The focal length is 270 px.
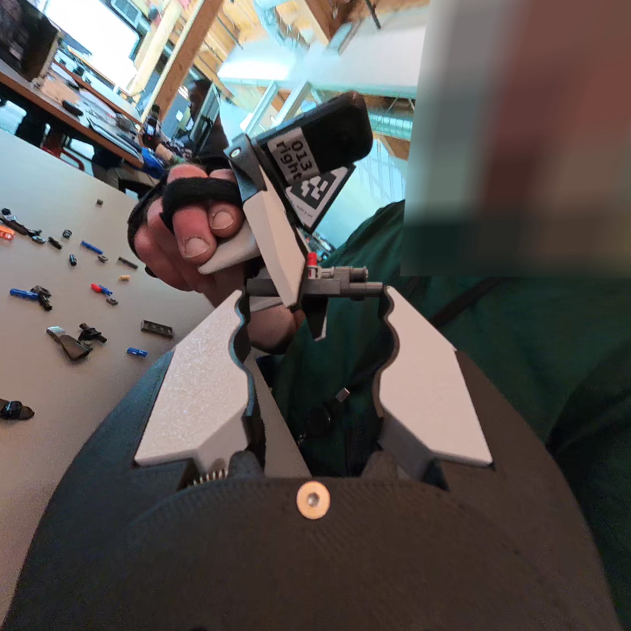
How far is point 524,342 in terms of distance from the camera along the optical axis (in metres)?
0.250

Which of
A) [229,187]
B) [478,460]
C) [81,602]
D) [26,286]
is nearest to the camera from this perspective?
[81,602]

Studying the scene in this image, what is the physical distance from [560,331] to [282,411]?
300 millimetres

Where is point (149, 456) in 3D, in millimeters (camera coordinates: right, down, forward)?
(-37, 32, 60)

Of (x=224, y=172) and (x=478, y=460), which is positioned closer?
(x=478, y=460)

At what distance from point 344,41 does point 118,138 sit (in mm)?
3331

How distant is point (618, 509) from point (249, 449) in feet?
0.937

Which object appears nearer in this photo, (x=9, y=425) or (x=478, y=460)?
(x=478, y=460)

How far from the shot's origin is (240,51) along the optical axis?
4924 millimetres

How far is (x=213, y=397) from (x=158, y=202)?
6.25 inches

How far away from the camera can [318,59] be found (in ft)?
11.561

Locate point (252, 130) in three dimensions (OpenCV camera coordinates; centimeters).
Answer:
(-105.1, -309.1, 443.6)

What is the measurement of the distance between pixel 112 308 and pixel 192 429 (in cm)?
27.9

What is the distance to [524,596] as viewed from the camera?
0.128 ft

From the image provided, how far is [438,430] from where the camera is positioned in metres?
0.065

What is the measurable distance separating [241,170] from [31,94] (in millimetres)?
1585

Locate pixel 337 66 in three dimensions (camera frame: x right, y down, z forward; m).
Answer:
(0.263, -3.043, 3.247)

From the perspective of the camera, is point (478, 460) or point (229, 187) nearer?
point (478, 460)

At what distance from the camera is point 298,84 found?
3.751 meters

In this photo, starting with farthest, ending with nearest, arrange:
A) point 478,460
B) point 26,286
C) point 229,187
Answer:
1. point 26,286
2. point 229,187
3. point 478,460

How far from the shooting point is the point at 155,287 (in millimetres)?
358

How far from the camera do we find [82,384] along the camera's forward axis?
7.67 inches

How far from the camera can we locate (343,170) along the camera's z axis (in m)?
1.040
